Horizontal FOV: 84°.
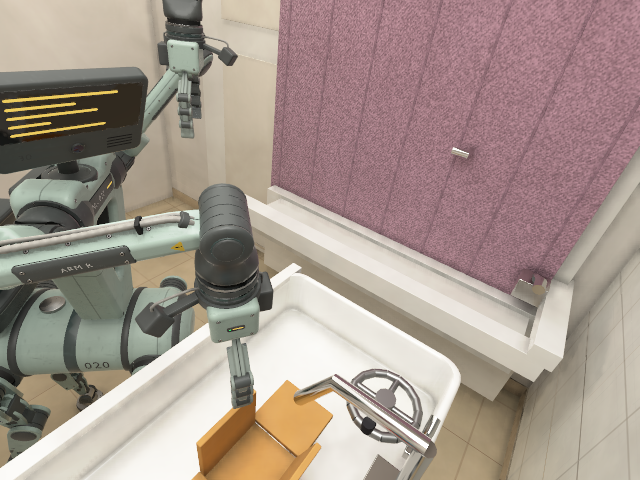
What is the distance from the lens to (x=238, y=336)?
1.254 feet

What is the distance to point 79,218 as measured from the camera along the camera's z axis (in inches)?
26.93

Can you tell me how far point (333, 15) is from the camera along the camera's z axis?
1.40 metres

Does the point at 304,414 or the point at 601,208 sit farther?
the point at 601,208

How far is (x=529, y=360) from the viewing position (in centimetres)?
110.1

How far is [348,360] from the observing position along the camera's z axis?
88.1cm

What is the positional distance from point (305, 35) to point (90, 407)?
1.51 m

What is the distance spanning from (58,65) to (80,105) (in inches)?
69.42

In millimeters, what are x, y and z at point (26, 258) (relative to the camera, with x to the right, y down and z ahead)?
(-233, 15, 282)

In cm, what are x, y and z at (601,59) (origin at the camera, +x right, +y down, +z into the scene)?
(79.8, -51.2, 100.4)

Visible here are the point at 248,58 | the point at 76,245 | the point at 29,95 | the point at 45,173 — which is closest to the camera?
the point at 76,245

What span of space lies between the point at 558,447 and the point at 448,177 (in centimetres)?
94.6

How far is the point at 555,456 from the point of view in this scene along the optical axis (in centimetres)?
103.2

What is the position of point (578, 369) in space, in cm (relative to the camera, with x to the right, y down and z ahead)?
(87.4, 43.8, 119.7)

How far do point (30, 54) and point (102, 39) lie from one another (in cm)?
37.8

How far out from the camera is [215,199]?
0.31m

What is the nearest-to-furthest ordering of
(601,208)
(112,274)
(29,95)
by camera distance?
1. (29,95)
2. (112,274)
3. (601,208)

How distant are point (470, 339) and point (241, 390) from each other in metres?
1.01

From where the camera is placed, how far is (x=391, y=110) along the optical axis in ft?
4.66

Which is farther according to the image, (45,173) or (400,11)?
(400,11)

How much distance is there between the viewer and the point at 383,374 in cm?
66.0

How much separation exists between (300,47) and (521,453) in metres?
1.85

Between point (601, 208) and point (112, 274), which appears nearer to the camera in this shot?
point (112, 274)
